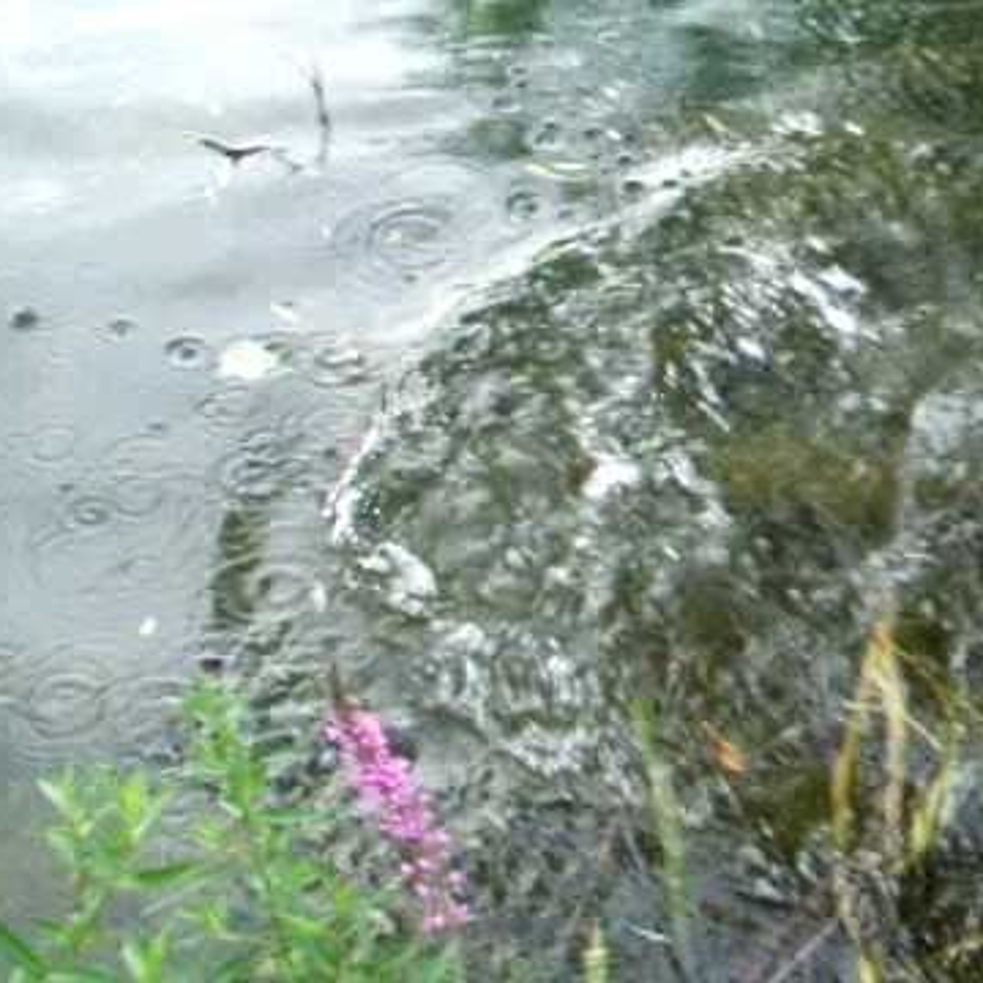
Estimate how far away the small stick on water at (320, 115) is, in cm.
519.9
